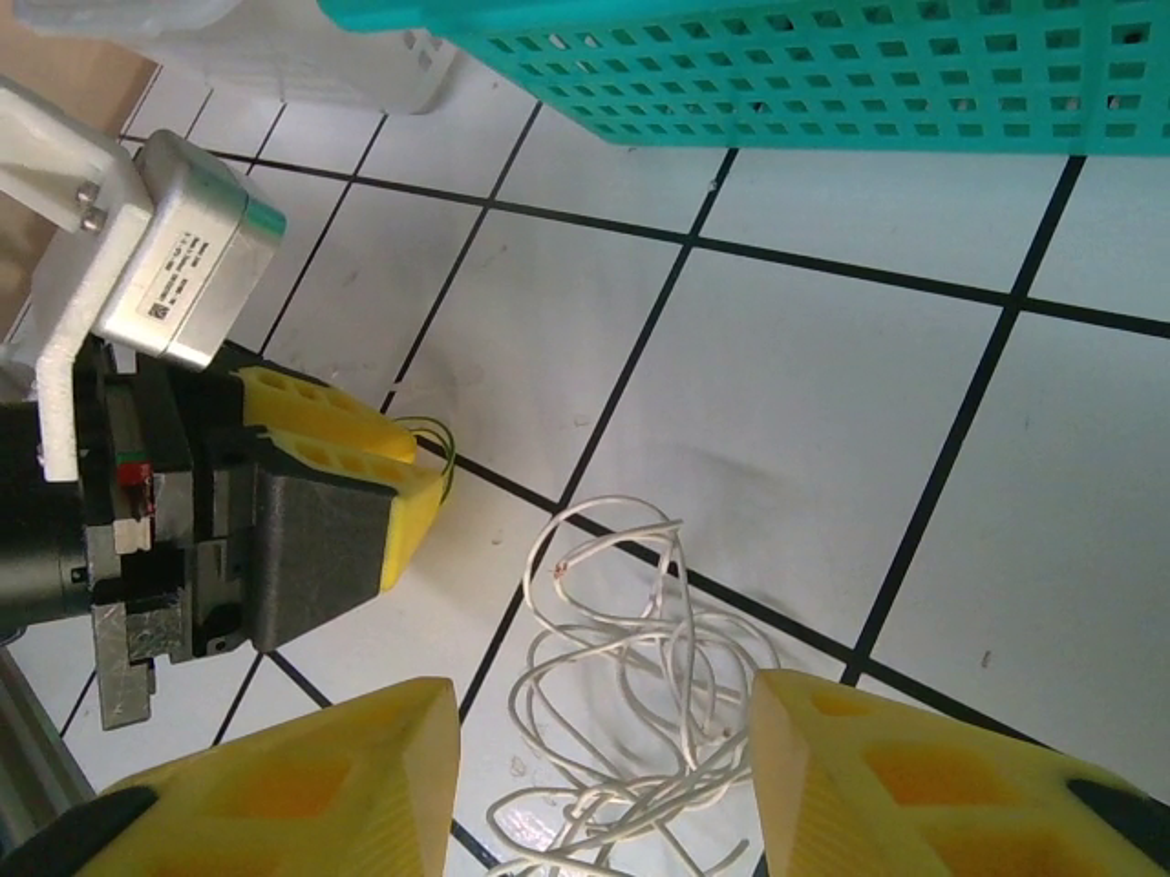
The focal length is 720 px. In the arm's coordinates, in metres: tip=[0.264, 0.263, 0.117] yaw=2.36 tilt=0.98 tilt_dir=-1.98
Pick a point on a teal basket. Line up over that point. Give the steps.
Teal basket: at (823, 73)
Where the gripper would land: (807, 736)
Error right in the picture ≈ 0.039 m
Error up in the picture ≈ 0.146 m
Picture right, in the arm's axes = (cos(yaw), sin(yaw)) = (cos(2.36), sin(2.36)) = (-0.710, 0.704)
Picture up, in the arm's axes = (-sin(yaw), cos(yaw)) = (-0.704, -0.710)
Move = error right × picture right + error up × picture up = 0.039 × (-0.710, 0.704) + 0.146 × (-0.704, -0.710) = (-0.130, -0.076) m
New position = tip + move = (0.264, 0.263) + (-0.130, -0.076) = (0.134, 0.187) m
Length of the move = √((-0.130)² + (-0.076)²) = 0.151 m
Lined up already (within 0.02 m)? 0.151 ≥ 0.02, so no
